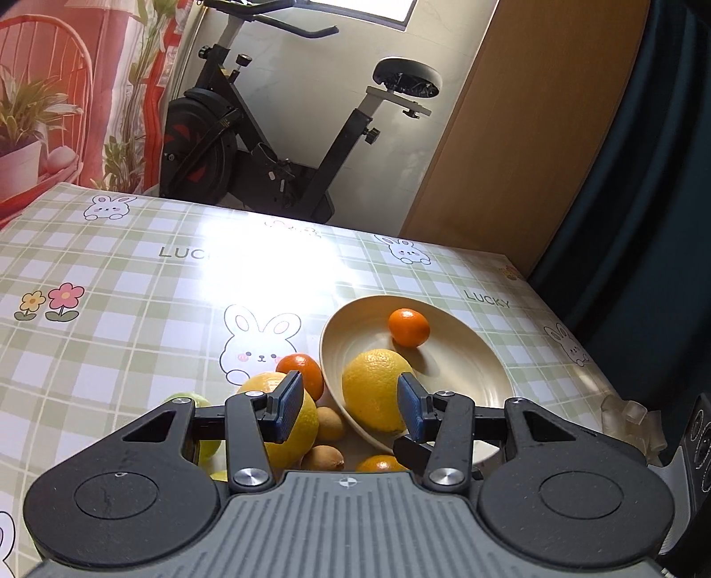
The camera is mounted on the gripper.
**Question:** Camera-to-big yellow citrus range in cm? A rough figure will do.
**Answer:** Measured from the camera, the big yellow citrus is 22 centimetres away.

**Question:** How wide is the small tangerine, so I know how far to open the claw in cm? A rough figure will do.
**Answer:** To fit around the small tangerine, the fingers should spread 4 centimetres.

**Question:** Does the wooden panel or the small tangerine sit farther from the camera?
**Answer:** Between the wooden panel and the small tangerine, the one lying at greater depth is the wooden panel.

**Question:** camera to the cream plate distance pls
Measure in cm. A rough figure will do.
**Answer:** The camera is separated from the cream plate by 33 centimetres.

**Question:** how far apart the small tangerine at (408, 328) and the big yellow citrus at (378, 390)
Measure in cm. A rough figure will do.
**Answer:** Measured in 3D, the distance from the small tangerine to the big yellow citrus is 11 centimetres.

